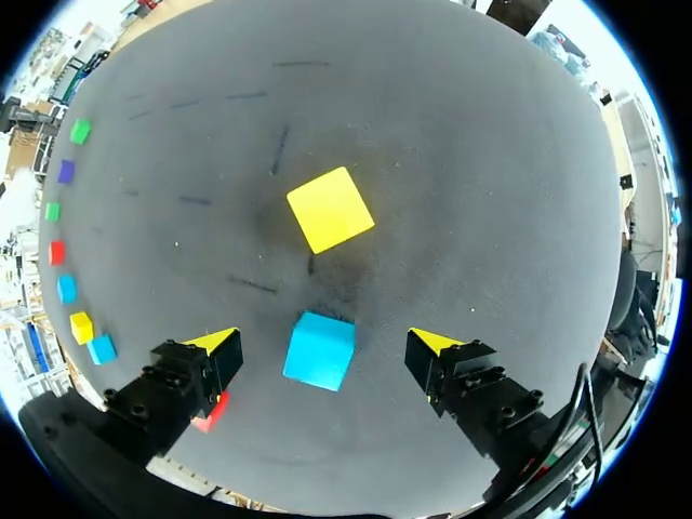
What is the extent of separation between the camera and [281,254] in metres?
0.133

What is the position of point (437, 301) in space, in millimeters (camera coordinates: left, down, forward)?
(-65, 30, 126)

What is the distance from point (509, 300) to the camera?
0.121 meters

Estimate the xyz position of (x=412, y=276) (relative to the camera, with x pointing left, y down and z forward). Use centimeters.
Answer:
(-4.8, 1.4, 12.7)

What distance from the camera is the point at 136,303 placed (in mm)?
149

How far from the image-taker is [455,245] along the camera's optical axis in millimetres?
123

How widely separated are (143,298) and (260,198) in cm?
14.3

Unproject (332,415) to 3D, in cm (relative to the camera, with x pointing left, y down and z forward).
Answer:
(-0.1, 12.0, 13.6)

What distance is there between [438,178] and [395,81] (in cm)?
7.7

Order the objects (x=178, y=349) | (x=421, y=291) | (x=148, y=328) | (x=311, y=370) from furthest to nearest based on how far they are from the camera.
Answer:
(x=148, y=328) > (x=421, y=291) > (x=311, y=370) > (x=178, y=349)

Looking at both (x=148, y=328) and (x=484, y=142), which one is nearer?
(x=484, y=142)

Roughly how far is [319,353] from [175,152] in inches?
6.98

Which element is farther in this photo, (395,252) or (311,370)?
(395,252)

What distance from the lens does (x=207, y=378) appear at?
0.066 m

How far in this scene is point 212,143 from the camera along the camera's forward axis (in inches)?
5.32

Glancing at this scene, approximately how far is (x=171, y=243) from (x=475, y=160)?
222 mm

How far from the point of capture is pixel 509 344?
121mm

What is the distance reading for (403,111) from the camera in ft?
0.402

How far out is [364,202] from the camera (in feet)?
0.418

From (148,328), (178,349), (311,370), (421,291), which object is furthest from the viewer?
(148,328)

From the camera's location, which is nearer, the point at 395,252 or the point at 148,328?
the point at 395,252

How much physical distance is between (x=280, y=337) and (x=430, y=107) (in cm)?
18.2

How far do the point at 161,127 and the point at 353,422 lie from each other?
0.292m
